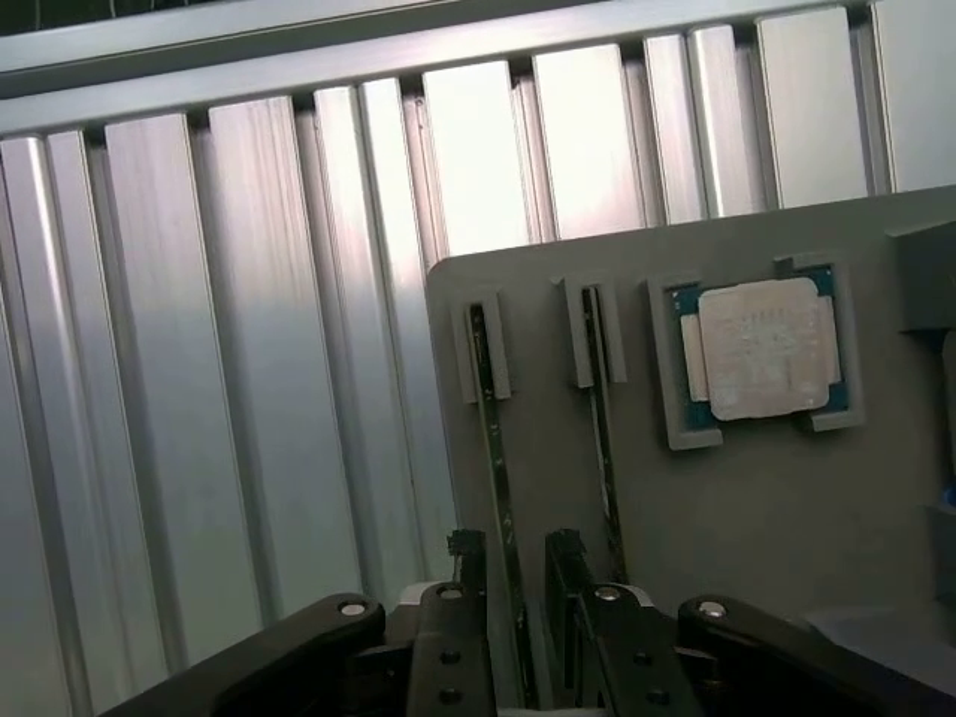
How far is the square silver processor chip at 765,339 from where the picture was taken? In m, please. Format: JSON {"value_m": 0.188}
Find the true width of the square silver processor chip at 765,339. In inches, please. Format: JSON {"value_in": 1.6}
